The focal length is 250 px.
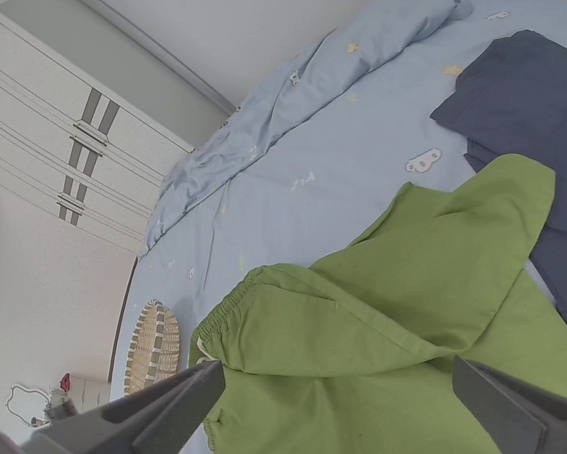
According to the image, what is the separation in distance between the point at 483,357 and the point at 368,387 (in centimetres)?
11.5

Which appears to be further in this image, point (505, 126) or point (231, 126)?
point (231, 126)

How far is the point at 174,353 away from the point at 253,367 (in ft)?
0.967

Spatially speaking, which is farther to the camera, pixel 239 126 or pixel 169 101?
pixel 169 101

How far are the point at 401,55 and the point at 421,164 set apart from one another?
0.345 m

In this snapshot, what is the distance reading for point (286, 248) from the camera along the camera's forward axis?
0.412 metres

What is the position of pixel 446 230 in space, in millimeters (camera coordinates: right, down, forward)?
(149, 2, 195)

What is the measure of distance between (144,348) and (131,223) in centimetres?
159.1

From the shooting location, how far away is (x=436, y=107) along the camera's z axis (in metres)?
0.311

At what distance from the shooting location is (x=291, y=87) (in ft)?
2.060

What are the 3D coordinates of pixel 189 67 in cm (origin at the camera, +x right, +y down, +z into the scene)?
(-64.0, -102.6, 144.8)

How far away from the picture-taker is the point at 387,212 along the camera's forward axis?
0.930 feet

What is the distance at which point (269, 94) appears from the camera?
0.710 metres

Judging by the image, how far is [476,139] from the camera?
236 mm

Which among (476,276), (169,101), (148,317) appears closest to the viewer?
(476,276)

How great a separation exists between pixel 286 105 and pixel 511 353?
2.194 ft

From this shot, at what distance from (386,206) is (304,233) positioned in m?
0.143

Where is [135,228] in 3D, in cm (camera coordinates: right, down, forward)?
(-125.8, 0.4, 199.9)

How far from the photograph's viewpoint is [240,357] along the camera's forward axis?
0.988 ft

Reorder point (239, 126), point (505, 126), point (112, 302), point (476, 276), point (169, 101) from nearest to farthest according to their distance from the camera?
point (476, 276), point (505, 126), point (239, 126), point (169, 101), point (112, 302)

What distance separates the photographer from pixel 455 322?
17.1 cm

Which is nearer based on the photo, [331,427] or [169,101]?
[331,427]

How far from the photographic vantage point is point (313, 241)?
0.372 meters
